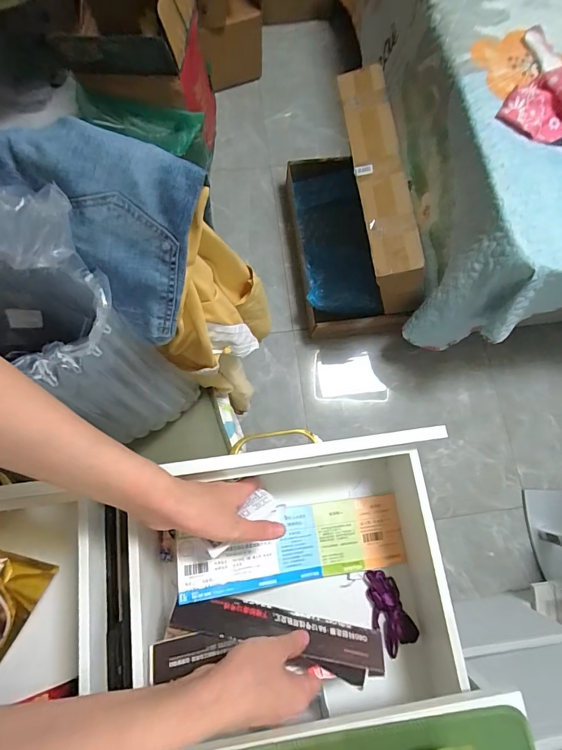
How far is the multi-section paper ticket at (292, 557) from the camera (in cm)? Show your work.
Endpoints: (177, 564), (399, 524)
Actual size ~ 24.7 cm
Size in pixels = sqrt((399 - 177)**2 + (564 - 524)**2) = 226 px
Focal length ~ 380 px
Depth = focal length * actual size / size in pixels = 380 * 24.7 / 226 = 41.5 cm
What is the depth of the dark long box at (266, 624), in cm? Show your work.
Endpoints: (175, 607), (383, 656)
Actual size ~ 20.6 cm
Size in pixels = sqrt((383 - 175)**2 + (656 - 607)**2) = 214 px
Depth = focal length * actual size / size in pixels = 380 * 20.6 / 214 = 36.6 cm
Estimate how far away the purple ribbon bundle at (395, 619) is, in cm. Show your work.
Endpoints: (367, 571), (403, 645)
Actual size ~ 9.0 cm
Size in pixels = sqrt((403 - 367)**2 + (645 - 571)**2) = 82 px
Depth = focal length * actual size / size in pixels = 380 * 9.0 / 82 = 41.7 cm
